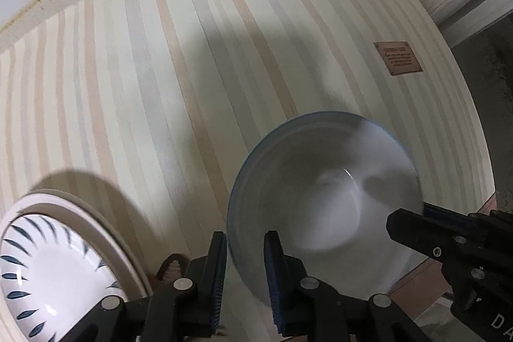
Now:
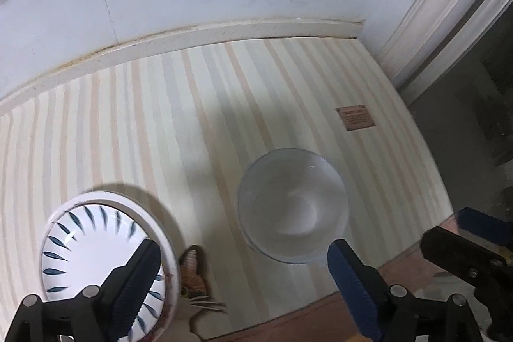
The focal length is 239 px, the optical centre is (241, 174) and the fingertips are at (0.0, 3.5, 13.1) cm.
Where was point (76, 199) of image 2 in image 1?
[18, 204]
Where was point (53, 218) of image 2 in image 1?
[0, 233]
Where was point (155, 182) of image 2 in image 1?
[113, 163]
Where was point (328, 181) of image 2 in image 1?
[379, 155]
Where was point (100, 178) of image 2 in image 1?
[48, 165]
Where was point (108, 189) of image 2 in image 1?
[53, 183]
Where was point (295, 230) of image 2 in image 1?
[329, 235]
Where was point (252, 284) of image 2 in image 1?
[259, 301]
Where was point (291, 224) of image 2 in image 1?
[324, 227]
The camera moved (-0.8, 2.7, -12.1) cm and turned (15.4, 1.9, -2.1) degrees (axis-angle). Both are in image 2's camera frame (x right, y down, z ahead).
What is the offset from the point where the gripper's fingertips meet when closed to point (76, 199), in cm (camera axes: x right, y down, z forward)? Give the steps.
In image 1: (18, 204)
Lens distortion: too large to triangulate
Estimated depth: about 25.0 cm
Right of the camera: about -21.1 cm
Down from the camera: about 3.2 cm
Offset = (right, down, depth) - fingertips = (-21.1, 3.2, 25.0) - (0.0, 3.5, 13.1) = (-21.1, -0.3, 11.9) cm
If I closed now, would that point be between the fingertips? no
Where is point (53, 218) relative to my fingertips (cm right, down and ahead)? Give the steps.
In image 1: (0, 233)
Lens distortion: too large to triangulate
Estimated depth: about 23.5 cm
Right of the camera: about -24.5 cm
Down from the camera: about 5.7 cm
Offset = (right, down, depth) - fingertips = (-24.5, 5.7, 23.5) - (0.0, 3.5, 13.1) = (-24.5, 2.2, 10.4) cm
If I closed now, would that point be between the fingertips? no
